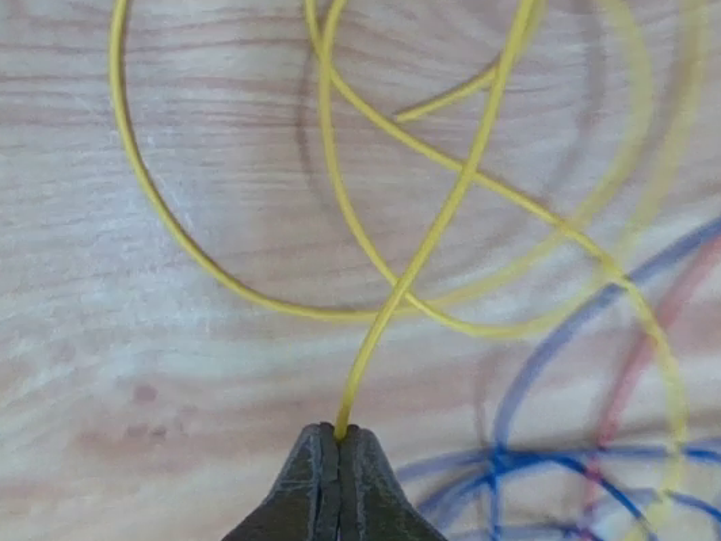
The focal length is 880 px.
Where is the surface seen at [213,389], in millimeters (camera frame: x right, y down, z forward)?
(-36, 29, 212)

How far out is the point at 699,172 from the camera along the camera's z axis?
204 mm

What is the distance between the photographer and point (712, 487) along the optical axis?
0.764 feet

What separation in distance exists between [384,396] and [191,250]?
6.0cm

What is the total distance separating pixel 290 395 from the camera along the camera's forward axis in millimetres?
214

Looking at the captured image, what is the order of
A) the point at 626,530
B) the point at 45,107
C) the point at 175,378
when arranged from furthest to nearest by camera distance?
the point at 626,530
the point at 175,378
the point at 45,107

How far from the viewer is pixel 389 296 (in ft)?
0.683

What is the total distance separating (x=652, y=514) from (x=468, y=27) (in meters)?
0.137

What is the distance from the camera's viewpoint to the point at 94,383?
0.209 m

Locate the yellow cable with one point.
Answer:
(479,170)

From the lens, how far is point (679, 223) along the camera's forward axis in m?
0.208

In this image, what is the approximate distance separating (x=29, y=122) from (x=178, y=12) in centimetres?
4.0

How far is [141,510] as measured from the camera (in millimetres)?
221

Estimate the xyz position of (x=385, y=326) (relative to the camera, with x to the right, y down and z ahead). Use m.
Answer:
(0.006, 0.014, 0.210)

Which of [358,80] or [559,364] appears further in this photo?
[559,364]

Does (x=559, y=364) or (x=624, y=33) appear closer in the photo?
(x=624, y=33)

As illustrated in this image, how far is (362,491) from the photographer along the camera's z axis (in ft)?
0.358
